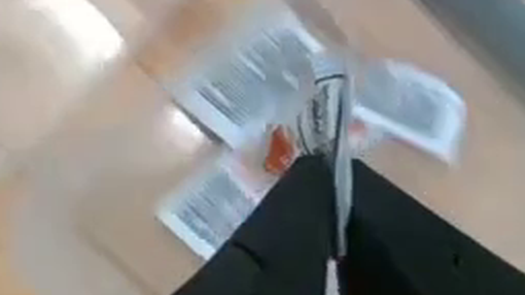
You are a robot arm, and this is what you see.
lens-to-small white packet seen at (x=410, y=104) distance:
0.282 m
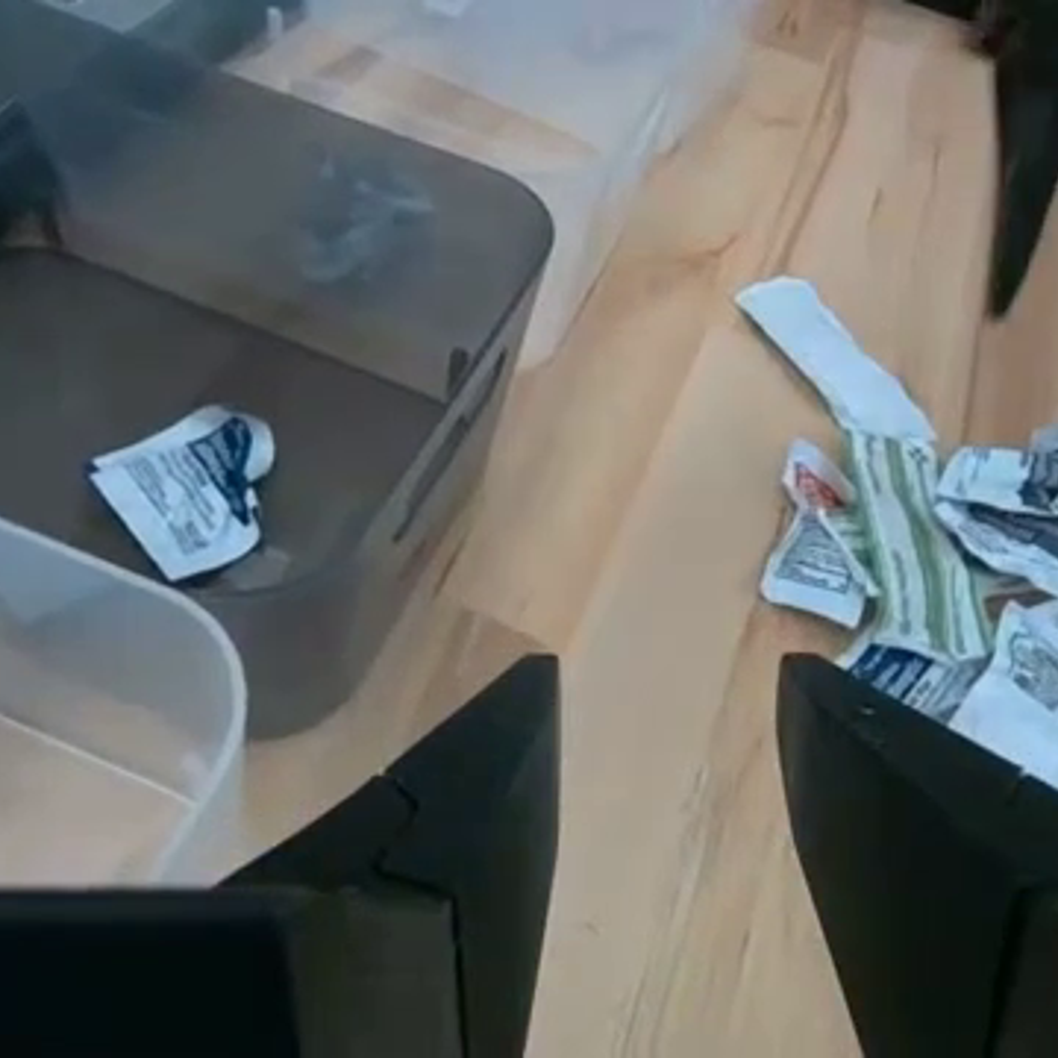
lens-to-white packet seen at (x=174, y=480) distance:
0.250 m
